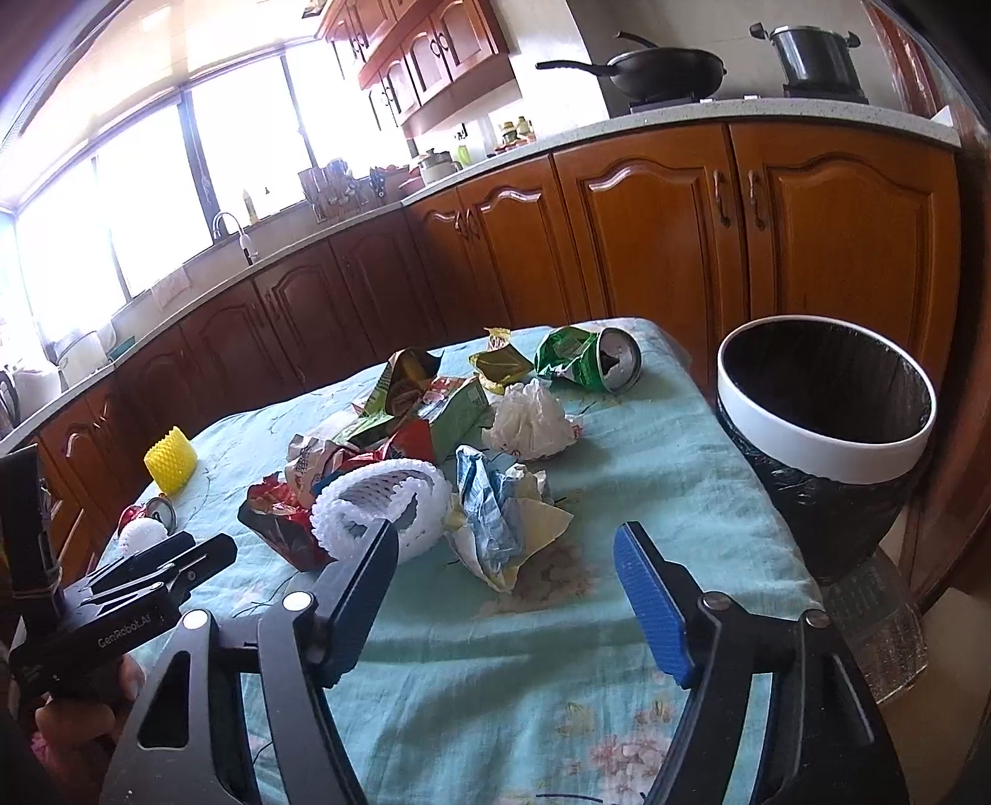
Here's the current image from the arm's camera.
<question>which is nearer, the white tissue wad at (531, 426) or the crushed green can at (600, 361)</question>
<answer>The white tissue wad is closer to the camera.</answer>
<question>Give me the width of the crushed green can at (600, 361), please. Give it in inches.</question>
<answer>roughly 1.8 inches</answer>
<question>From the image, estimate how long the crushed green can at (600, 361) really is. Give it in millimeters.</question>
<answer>About 93 millimeters, I think.</answer>
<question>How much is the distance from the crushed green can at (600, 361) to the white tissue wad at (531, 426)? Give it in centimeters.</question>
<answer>Looks like 8.7 centimeters.</answer>
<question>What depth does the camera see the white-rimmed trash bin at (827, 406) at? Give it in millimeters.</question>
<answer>It's 288 millimeters away.</answer>
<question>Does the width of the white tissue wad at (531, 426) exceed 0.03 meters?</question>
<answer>yes</answer>
